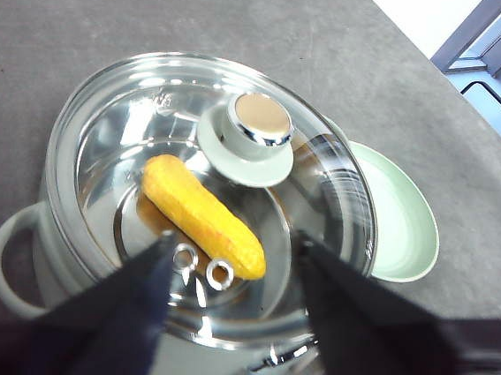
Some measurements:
how far ahead of the gripper tips is the corn @ column 203, row 214 along its axis
1. 1147 mm
2. 614 mm
3. 329 mm
4. 176 mm
4.

How far apart sideways are the gripper tips and the corn @ column 203, row 214, and in what direction?
1. 26 mm right
2. 26 mm left
2.

